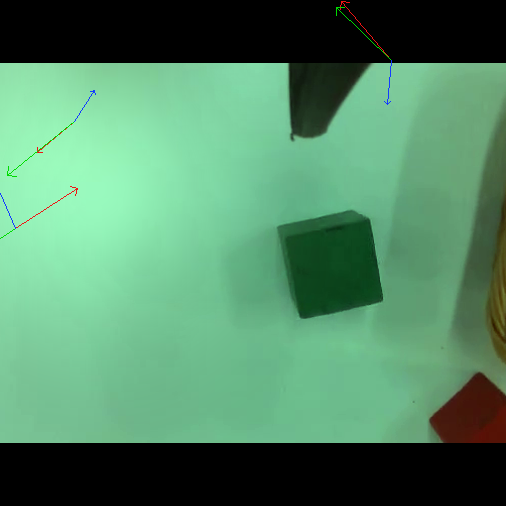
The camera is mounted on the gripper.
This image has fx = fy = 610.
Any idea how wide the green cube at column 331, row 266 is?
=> Around 5.1 cm.
